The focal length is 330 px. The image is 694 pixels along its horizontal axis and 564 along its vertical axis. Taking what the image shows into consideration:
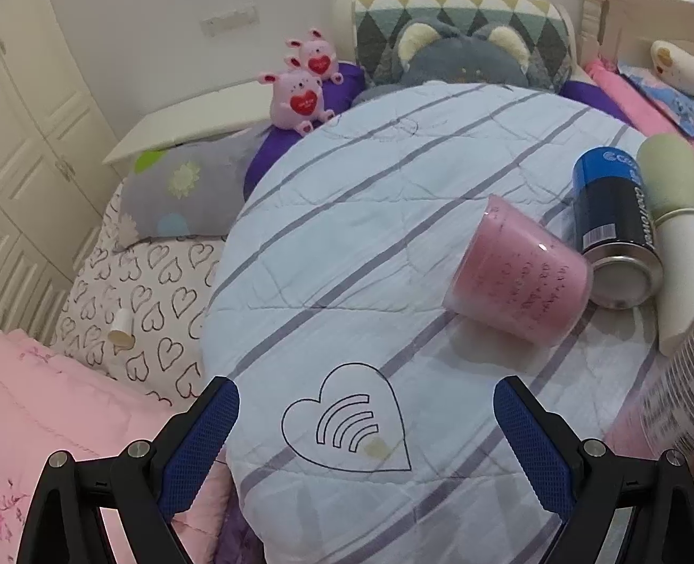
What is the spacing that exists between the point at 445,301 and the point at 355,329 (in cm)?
5.6

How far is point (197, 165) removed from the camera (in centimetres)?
87.9

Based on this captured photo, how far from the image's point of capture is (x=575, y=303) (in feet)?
0.433

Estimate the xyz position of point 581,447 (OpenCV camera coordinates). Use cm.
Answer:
(6.1, 4.4, 6.2)

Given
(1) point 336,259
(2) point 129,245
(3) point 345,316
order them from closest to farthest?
1. (3) point 345,316
2. (1) point 336,259
3. (2) point 129,245

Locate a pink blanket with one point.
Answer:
(41,417)

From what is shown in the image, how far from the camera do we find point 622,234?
13.7 centimetres

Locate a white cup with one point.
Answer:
[691,268]

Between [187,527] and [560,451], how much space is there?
48.7cm

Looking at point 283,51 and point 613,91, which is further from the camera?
point 283,51

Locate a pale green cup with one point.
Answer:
(670,177)

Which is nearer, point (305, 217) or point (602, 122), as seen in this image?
point (305, 217)

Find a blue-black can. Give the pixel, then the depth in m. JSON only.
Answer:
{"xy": [611, 225], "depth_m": 0.145}

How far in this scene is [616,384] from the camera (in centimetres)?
14.4

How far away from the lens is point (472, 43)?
653 mm

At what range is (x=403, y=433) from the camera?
0.157 m

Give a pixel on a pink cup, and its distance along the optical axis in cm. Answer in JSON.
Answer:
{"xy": [521, 278], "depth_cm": 14.1}

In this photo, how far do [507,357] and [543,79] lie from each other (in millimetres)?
965

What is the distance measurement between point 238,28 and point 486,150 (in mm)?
1235

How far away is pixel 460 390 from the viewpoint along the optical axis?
0.539 ft

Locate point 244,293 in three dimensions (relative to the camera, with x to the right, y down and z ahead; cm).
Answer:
(-7.3, 0.8, 22.5)

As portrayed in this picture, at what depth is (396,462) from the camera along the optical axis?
0.488 ft
